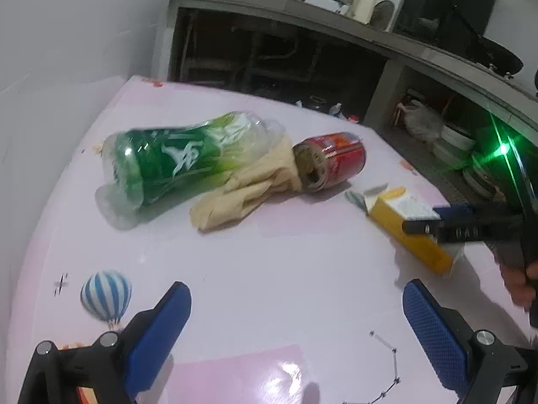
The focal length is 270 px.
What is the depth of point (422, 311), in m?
0.092
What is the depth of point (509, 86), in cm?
51.2
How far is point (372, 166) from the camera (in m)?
0.441
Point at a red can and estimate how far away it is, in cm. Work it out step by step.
Location: (331, 158)
Edge pixels: (324, 135), (338, 183)
Apparent span = √((338 - 324)² + (183 - 135)²) = 50 px
Real span ≈ 5.8 cm
Distance = focal length · real span / apparent span = 270 · 5.8 / 50 = 31.3 cm
